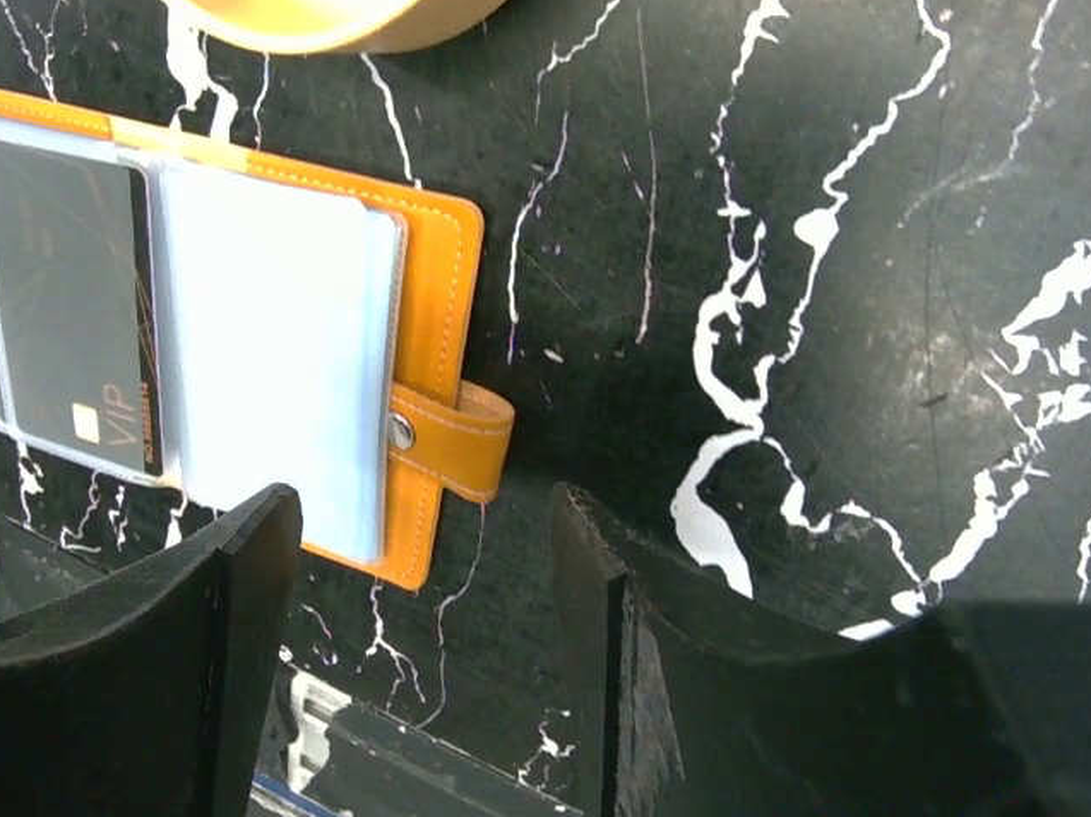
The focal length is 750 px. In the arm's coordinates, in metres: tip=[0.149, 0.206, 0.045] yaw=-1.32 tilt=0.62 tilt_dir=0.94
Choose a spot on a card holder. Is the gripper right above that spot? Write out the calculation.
Card holder: at (449, 422)
Going straight down, the gripper lands at: (473, 445)
Error right in the image ≈ -0.006 m
Error up in the image ≈ 0.005 m
Image right, in the arm's axes = (cos(yaw), sin(yaw)) = (cos(-1.32), sin(-1.32)) = (0.248, -0.969)
Image up, in the arm's axes = (-sin(yaw), cos(yaw)) = (0.969, 0.248)
Move = error right × image right + error up × image up = -0.006 × (0.248, -0.969) + 0.005 × (0.969, 0.248) = (0.003, 0.007) m
New position = tip + move = (0.149, 0.206) + (0.003, 0.007) = (0.152, 0.213) m
Distance to move = √(0.003² + 0.007²) = 0.008 m
Lined up (within 0.02 m)? 0.008 < 0.02, so yes
